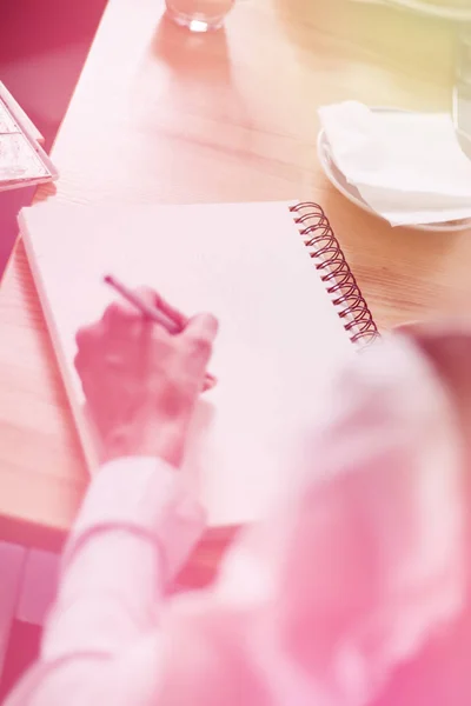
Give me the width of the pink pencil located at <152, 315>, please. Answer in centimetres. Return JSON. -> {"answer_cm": 0.8}
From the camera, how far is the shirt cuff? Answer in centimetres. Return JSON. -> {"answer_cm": 79.6}
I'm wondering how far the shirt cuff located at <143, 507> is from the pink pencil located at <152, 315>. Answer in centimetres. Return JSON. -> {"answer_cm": 14.4}
